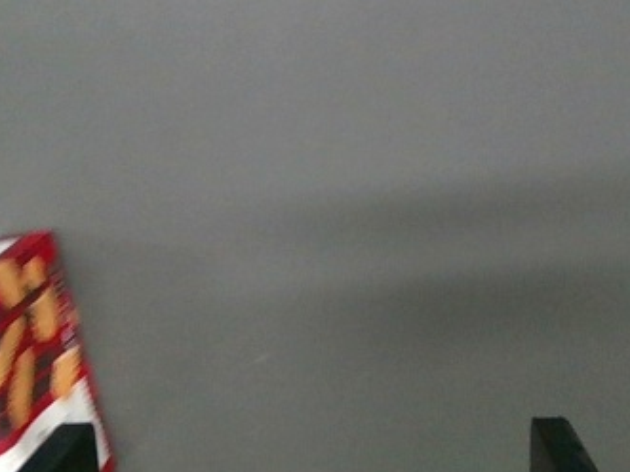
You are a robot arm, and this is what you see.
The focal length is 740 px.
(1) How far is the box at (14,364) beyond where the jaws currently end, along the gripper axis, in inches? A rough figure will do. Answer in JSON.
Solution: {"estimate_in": 13}
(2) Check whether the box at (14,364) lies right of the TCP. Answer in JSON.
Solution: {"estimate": false}
